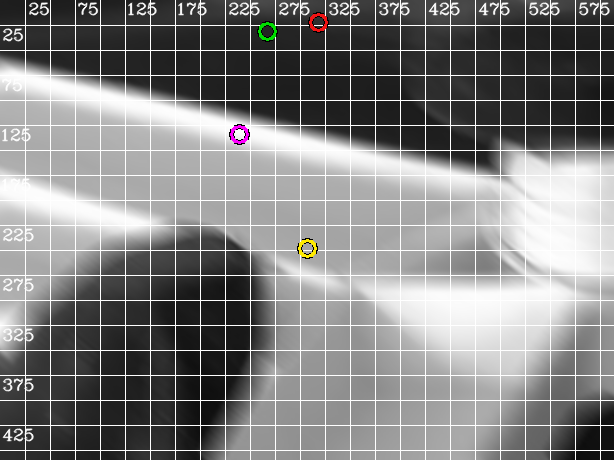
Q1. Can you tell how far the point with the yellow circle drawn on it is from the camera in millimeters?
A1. Its depth is about 263 mm.

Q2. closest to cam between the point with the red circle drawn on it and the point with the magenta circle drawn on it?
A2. The point with the magenta circle drawn on it, by the look of it.

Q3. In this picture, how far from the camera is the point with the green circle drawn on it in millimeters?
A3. About 406 mm.

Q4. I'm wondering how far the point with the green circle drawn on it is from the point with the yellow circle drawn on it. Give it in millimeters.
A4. The distance is about 169 mm.

